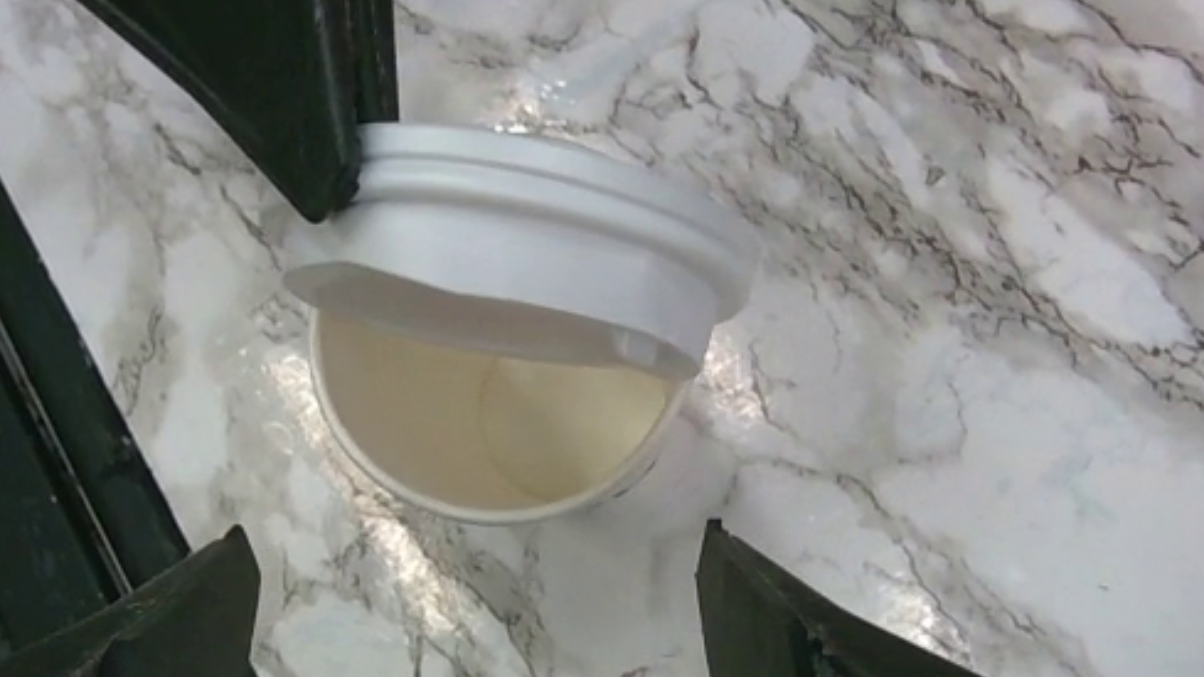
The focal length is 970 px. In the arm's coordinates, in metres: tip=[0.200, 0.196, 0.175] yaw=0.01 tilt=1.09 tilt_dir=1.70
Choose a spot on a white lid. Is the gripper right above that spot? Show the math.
White lid: pixel (488, 242)
Spot straight below the gripper: (609, 596)
Error right in the picture ≈ 0.007 m, after correcting for the viewing angle (in raw pixels, the point is left of the landing spot)
Error up in the picture ≈ 0.044 m
Picture right, in the arm's axes = (cos(yaw), sin(yaw)) = (cos(0.01), sin(0.01)) = (1.000, 0.010)
Picture up, in the arm's axes = (-sin(yaw), cos(yaw)) = (-0.010, 1.000)
Move = error right × picture right + error up × picture up = 0.007 × (1.000, 0.010) + 0.044 × (-0.010, 1.000) = (0.007, 0.044) m
Target = tip + move = (0.200, 0.196) + (0.007, 0.044) = (0.207, 0.240) m
Length of the move = √(0.007² + 0.044²) = 0.045 m
Lined up (within 0.02 m)? 0.045 ≥ 0.02, so no
